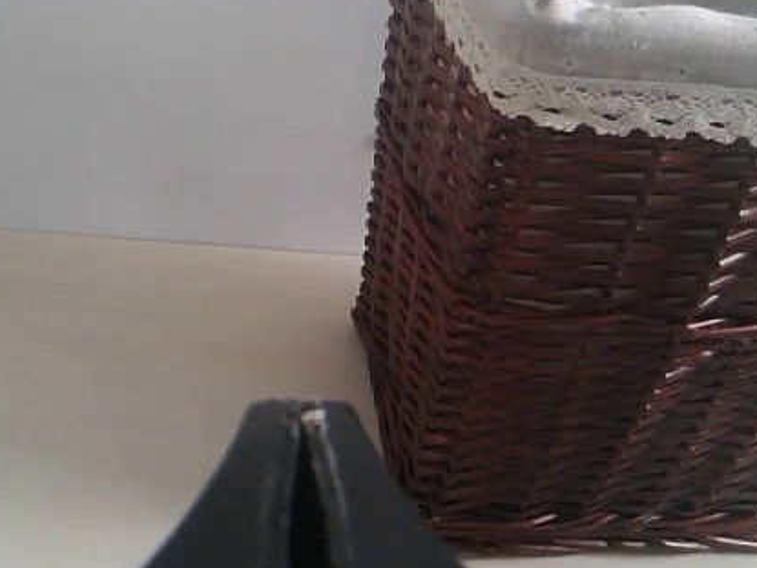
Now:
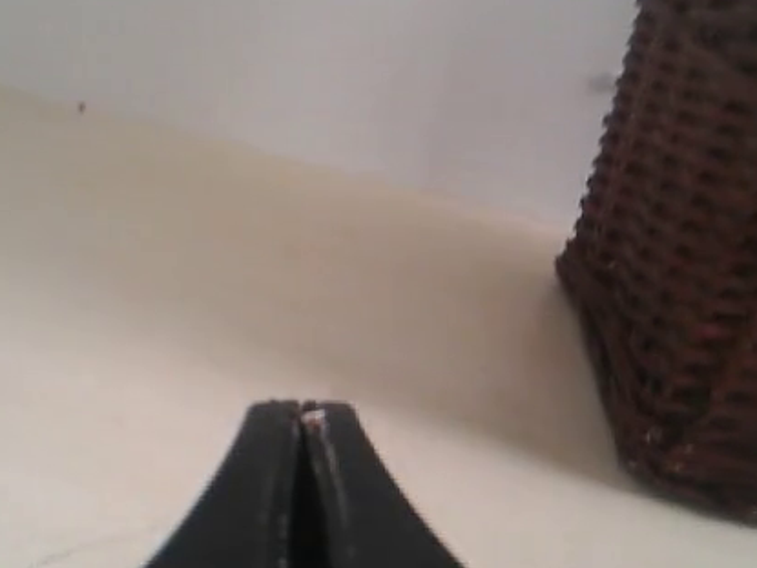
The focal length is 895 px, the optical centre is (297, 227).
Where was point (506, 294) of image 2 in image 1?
[310, 357]
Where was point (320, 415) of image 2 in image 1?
on the gripper
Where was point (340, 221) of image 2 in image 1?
[163, 307]
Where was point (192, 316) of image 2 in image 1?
[34, 459]
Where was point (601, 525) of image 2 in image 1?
out of view
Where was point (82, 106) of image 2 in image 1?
out of view
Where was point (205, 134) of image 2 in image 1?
[32, 226]
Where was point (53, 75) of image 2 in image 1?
out of view
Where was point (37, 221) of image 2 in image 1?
out of view
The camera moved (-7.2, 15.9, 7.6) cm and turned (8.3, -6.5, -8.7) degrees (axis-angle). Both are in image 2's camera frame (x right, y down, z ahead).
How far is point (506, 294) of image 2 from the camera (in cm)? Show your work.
Match in image 1: (310, 357)
Lens distortion: small
With the camera's turn undone = (310, 357) rotated by (-8.3, 6.5, 8.7) degrees = (383, 503)
Parallax in y = 503 - 294 = 209 px
Pixels from centre = 503 - 227 = 276 px
Depth = (focal length * move down - pixels from centre * move ahead) / parallax = (895 * 15.9 - 276 * 7.6) / 209 = (14230.5 - 2097.6) / 209 = 12132.9 / 209 = 58.1 cm
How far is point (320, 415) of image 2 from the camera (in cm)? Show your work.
Match in image 1: it moves with the camera, so can't triangulate
Depth by eye ≈ 11.2 cm
